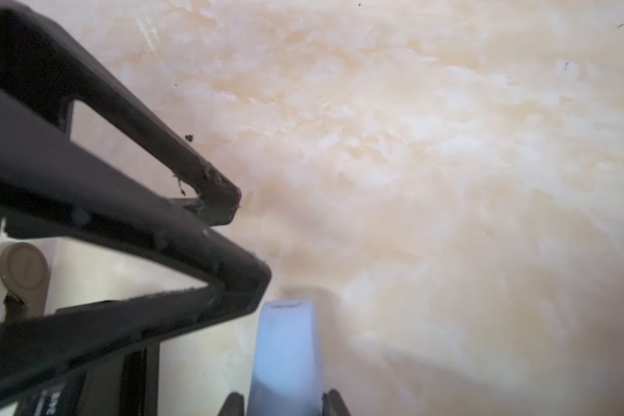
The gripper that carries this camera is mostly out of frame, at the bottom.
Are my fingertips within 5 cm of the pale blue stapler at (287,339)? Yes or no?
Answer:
yes
